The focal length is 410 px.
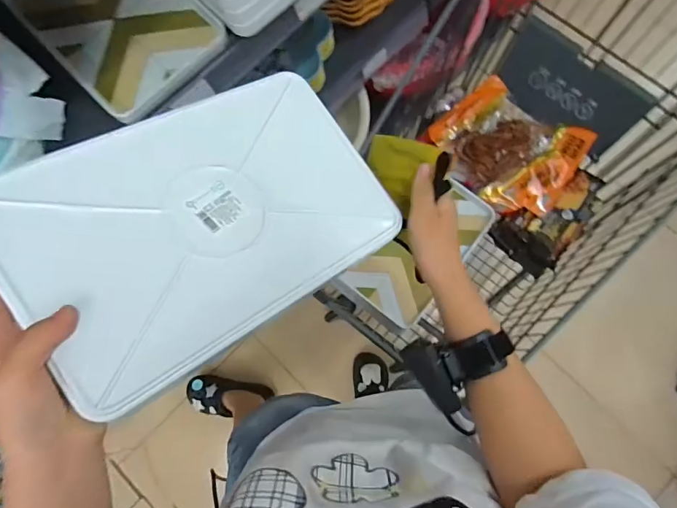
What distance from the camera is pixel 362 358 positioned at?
122.6 centimetres

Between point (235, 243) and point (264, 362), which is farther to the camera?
point (264, 362)

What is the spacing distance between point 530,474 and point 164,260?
0.34 meters

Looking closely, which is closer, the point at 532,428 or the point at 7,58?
the point at 532,428

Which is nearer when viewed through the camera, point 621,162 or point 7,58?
point 7,58

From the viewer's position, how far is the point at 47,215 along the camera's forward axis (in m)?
0.30

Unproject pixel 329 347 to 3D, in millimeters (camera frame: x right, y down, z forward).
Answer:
(-25, 284, 1258)

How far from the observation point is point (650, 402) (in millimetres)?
1210

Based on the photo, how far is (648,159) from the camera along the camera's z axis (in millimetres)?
740

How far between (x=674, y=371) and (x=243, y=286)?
146.7 cm

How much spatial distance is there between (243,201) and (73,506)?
241 millimetres

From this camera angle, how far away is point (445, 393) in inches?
14.77

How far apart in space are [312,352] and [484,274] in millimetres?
599

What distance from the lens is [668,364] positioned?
3.965 ft

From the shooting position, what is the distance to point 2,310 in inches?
11.37

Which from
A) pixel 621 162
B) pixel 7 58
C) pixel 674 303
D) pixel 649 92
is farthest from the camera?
pixel 674 303

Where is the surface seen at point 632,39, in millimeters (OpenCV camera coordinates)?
(473, -346, 634)

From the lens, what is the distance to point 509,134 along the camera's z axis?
0.83 meters

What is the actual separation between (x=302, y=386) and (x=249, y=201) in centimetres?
100.7

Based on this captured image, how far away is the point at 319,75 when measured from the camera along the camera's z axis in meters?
0.83

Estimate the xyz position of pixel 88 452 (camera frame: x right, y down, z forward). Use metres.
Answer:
(-0.168, 0.134, 0.291)

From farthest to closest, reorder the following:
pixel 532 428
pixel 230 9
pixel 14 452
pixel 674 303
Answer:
pixel 674 303
pixel 230 9
pixel 532 428
pixel 14 452

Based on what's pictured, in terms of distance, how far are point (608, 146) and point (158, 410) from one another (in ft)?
4.53
